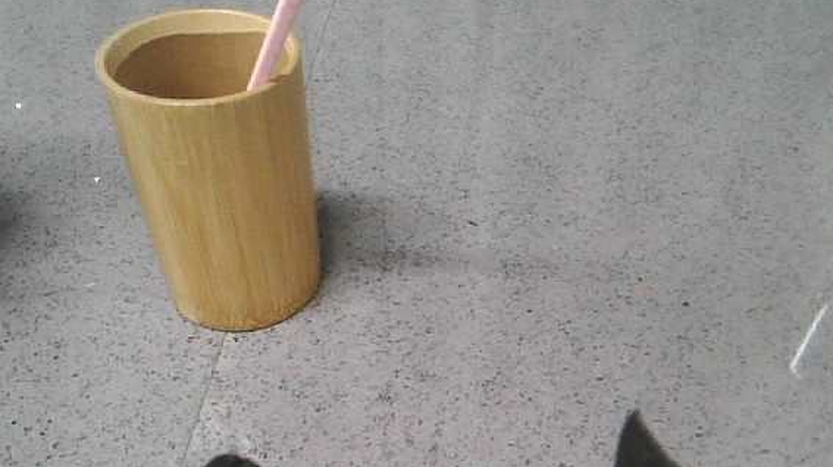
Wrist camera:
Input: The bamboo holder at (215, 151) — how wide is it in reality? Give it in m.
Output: Approx. 0.076 m.
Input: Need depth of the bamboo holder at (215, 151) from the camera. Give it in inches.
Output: Approx. 11.4 in.
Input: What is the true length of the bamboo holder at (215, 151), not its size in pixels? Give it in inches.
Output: Approx. 5.9 in.
